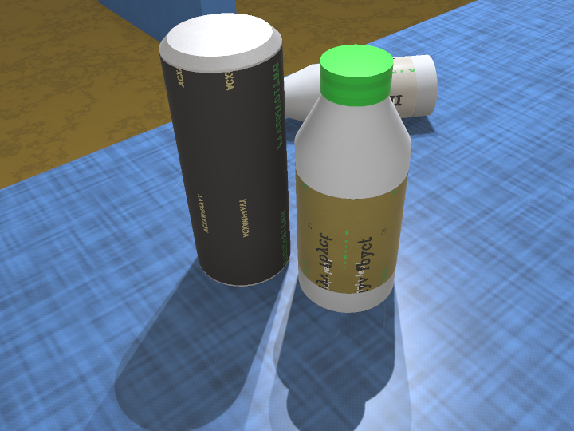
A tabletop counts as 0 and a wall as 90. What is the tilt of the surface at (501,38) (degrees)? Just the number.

0

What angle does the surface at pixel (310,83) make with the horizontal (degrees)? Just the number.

41

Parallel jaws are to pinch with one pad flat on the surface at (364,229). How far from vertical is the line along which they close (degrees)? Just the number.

90

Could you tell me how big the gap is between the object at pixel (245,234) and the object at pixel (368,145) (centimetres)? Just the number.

0.6

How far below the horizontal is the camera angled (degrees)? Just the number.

41

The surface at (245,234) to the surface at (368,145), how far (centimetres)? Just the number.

8.1

